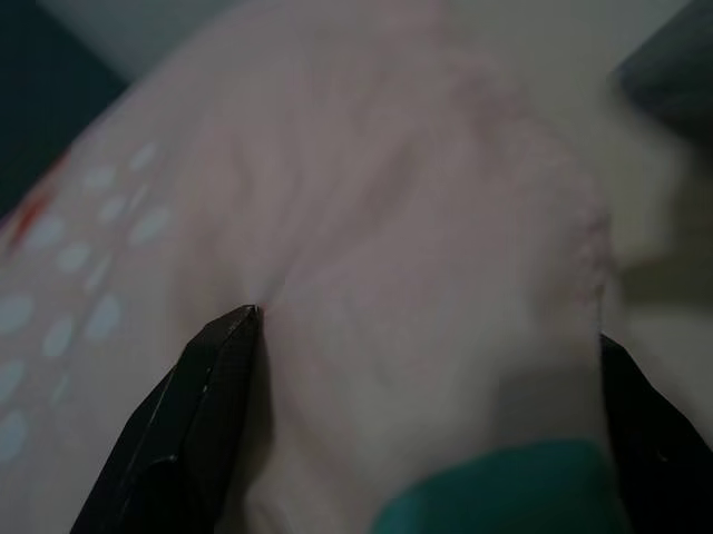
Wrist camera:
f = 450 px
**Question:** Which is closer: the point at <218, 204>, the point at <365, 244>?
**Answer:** the point at <365, 244>

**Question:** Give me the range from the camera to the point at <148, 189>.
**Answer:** 15.9 centimetres

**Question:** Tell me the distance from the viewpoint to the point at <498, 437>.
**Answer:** 7.0 centimetres

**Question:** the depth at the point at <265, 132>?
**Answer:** 14.4 centimetres

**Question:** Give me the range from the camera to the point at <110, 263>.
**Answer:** 14.1 centimetres

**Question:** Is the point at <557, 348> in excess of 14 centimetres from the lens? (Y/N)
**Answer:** N

